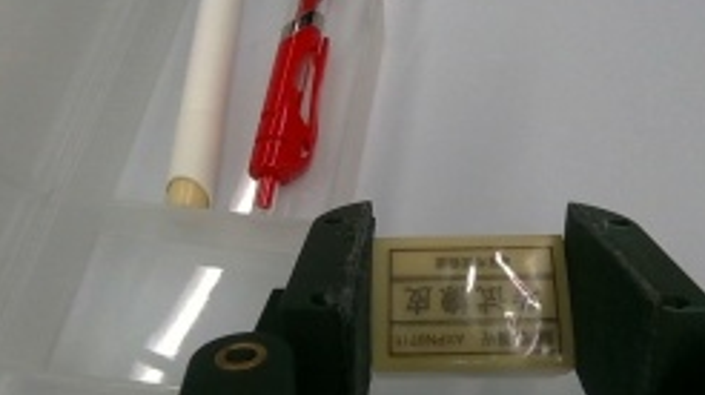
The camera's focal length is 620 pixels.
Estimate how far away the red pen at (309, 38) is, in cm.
17.9
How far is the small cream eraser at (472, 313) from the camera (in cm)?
9.0
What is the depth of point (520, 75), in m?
0.187
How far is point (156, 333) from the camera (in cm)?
15.8
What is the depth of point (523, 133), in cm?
17.8
